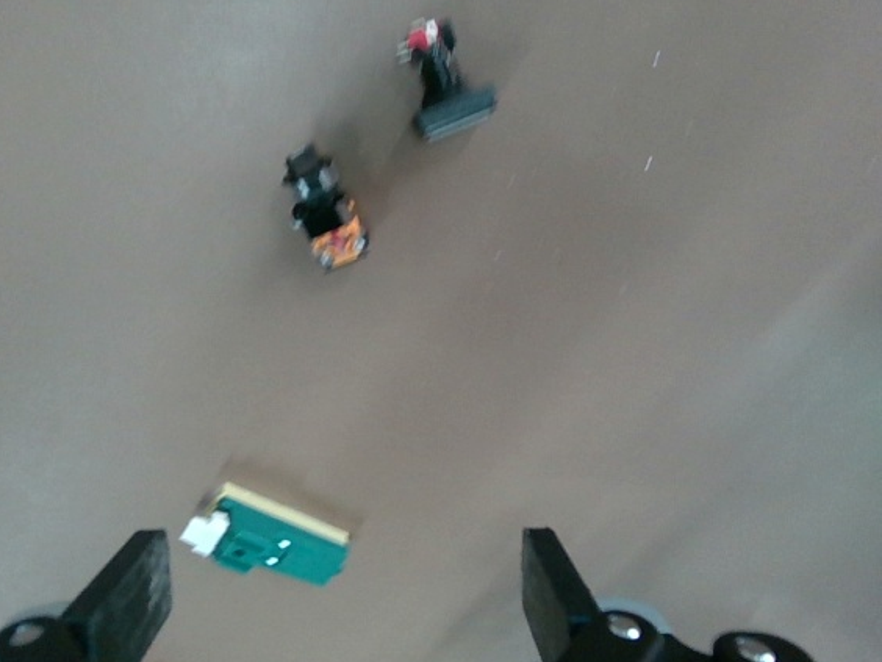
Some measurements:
the load switch @ [272, 536] sideways distance from gripper = left by 7.7 centimeters
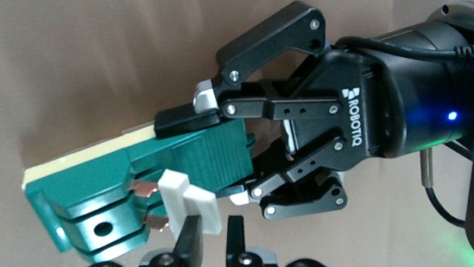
the switch @ [131, 176] sideways distance from gripper = left by 4.2 centimeters
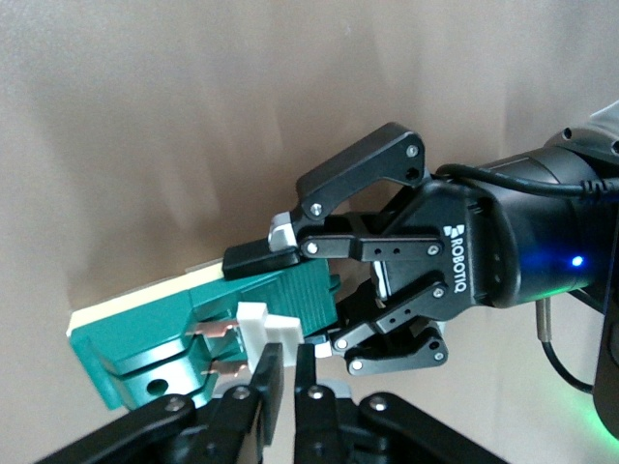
the switch @ [145, 338] sideways distance from gripper = left by 5.6 centimeters
